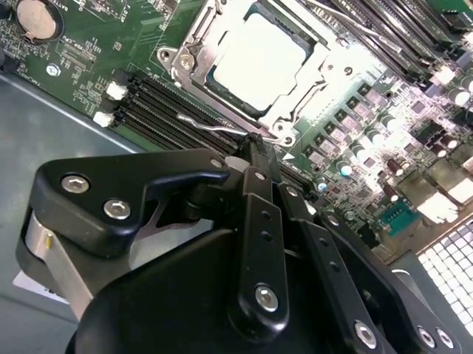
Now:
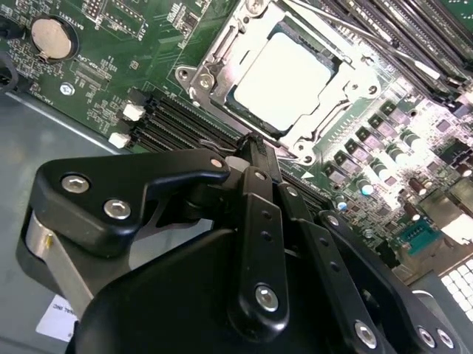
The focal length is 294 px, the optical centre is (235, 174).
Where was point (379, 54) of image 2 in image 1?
[353, 36]
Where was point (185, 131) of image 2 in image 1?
[168, 112]
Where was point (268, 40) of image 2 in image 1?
[245, 20]
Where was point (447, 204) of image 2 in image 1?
[425, 186]
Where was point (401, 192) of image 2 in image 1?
[380, 173]
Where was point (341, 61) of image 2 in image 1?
[316, 42]
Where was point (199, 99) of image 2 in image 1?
[180, 79]
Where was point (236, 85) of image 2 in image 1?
[216, 66]
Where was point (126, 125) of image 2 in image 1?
[110, 103]
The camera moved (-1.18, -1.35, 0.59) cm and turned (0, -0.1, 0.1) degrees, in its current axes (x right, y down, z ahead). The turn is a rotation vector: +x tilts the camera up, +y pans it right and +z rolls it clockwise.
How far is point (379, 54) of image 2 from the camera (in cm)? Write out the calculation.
Same point in image 1: (353, 36)
Lens distortion: small
Without the rotation = (353, 36) rotated by (0, 0.1, -0.1) degrees = (353, 36)
Parallax in x = 353 - 379 = -26 px
Pixels from centre = 353 - 235 = 118 px
Depth = (focal length × move right - pixels from centre × move ahead) / parallax = (294 × (-1.18) - 118 × 0.59) / (-26) = (-346.92 - 69.62) / (-26) = -416.54 / (-26) = 16.0 cm
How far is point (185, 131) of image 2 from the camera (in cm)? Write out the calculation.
Same point in image 1: (168, 112)
Lens distortion: small
Without the rotation = (168, 112) rotated by (0, 0.1, -0.1) degrees = (168, 112)
Parallax in y = 112 - 131 = -19 px
Pixels from centre = 112 - 174 = -62 px
Depth = (focal length × move down - pixels from centre × move ahead) / parallax = (294 × (-1.35) - (-62) × 0.59) / (-19) = (-396.9 - (-36.58)) / (-19) = -360.32 / (-19) = 19.0 cm
